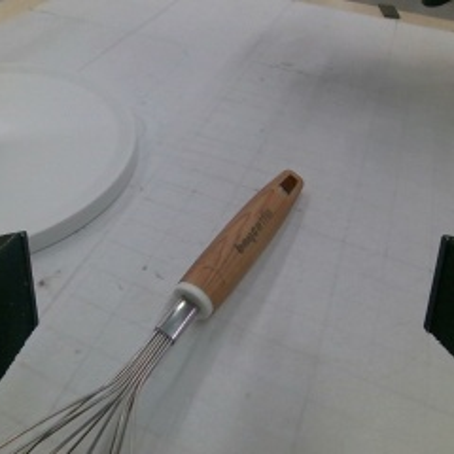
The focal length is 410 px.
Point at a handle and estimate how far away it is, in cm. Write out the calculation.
Location: (214, 273)
Opposite edges: (225, 227), (260, 253)
Size in the image = sqrt((260 - 225)^2 + (253 - 227)^2) = 44 px
Actual size: about 2.2 cm
Depth = focal length * actual size / size in the image = 410 * 2.2 / 44 = 20.5 cm
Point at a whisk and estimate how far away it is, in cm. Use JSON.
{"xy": [84, 428], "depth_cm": 15.8}
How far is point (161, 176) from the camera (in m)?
0.269
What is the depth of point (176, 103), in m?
0.336
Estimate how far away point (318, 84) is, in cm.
37.1
